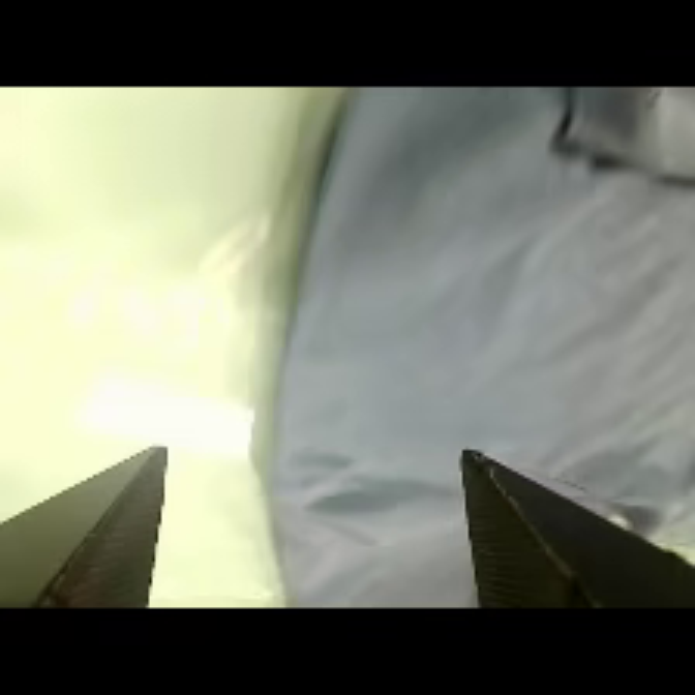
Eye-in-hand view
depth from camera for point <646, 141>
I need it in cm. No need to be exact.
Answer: Depth: 26 centimetres.
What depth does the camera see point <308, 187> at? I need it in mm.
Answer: About 207 millimetres from the camera.
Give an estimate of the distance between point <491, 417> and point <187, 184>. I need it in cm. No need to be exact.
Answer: It's about 17 centimetres.
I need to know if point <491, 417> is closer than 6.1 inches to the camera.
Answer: No.
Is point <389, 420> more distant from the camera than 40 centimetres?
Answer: No.
